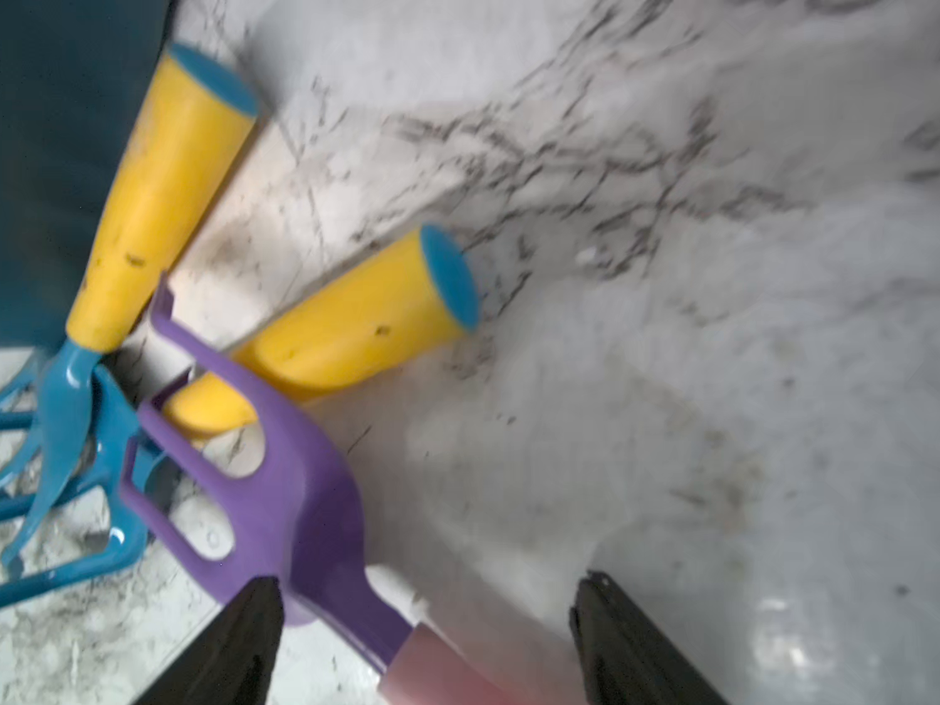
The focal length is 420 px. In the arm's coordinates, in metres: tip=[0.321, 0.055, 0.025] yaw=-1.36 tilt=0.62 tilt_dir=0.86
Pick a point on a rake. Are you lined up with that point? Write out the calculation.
Rake: pixel (290, 496)
Going straight down, the gripper lands at: (455, 572)
Gap right in the image ≈ -0.032 m
Gap up in the image ≈ 0.021 m
Image right, in the arm's axes = (cos(yaw), sin(yaw)) = (cos(-1.36), sin(-1.36)) = (0.209, -0.978)
Image up, in the arm's axes = (-sin(yaw), cos(yaw)) = (0.978, 0.209)
Move = gap right × image right + gap up × image up = -0.032 × (0.209, -0.978) + 0.021 × (0.978, 0.209) = (0.014, 0.036) m
Target = tip + move = (0.321, 0.055) + (0.014, 0.036) = (0.335, 0.091) m
Distance to move = √(0.014² + 0.036²) = 0.039 m
Lined up (within 0.02 m)? 0.039 ≥ 0.02, so no
